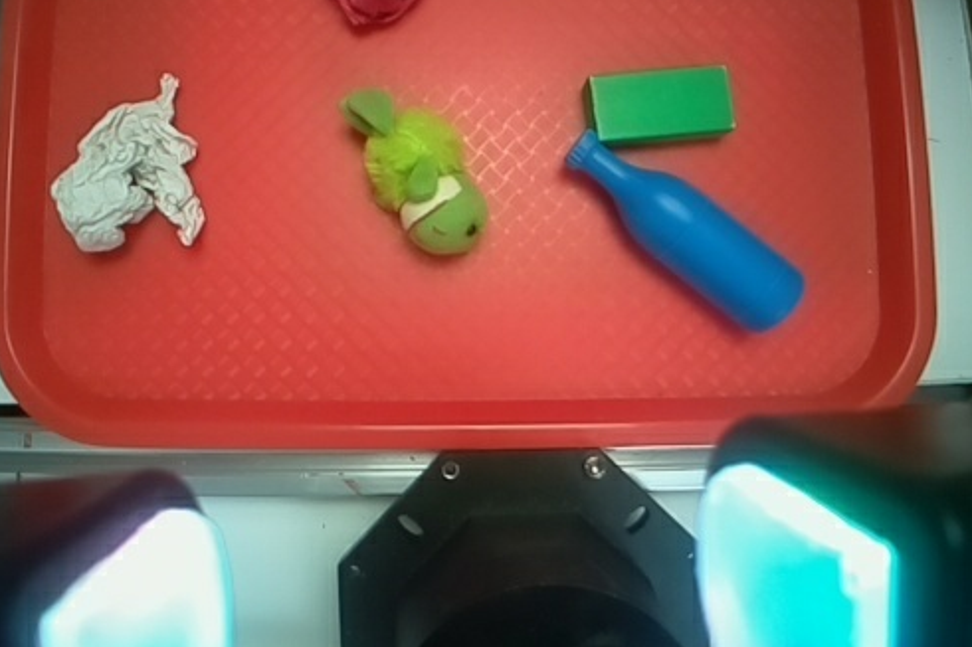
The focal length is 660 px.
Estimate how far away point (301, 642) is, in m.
0.28
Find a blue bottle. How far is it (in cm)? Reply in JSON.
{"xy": [685, 230], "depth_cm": 25.9}
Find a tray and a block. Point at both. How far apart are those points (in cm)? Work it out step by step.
Tray: at (464, 374), depth ≈ 28.2 cm
Block: at (662, 105), depth ≈ 27.2 cm
Offset across the image ≈ 14.1 cm
Depth offset = 28.2 − 27.2 = 1.0 cm
Total distance = √(offset across the image² + depth offset²) = √(14.1² + 1.0²) = 14.1 cm
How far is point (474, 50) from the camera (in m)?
0.29
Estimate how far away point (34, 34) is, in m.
0.28
